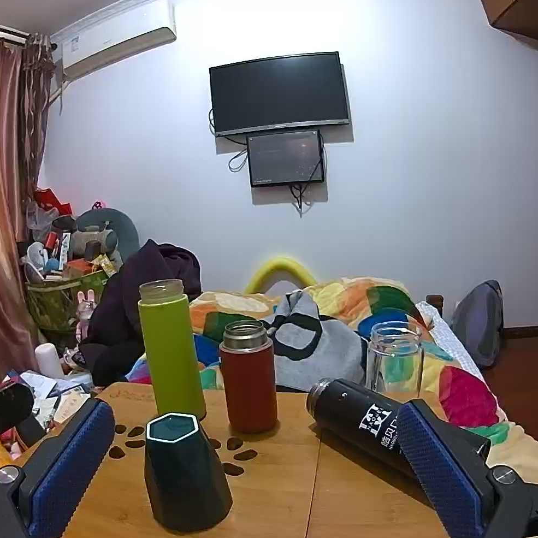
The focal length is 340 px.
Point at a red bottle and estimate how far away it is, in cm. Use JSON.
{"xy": [246, 349], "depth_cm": 36.4}
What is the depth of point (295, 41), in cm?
148.0
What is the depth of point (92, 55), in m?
1.582
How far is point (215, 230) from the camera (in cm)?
195.2
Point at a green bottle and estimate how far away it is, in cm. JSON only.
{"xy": [164, 307], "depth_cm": 37.8}
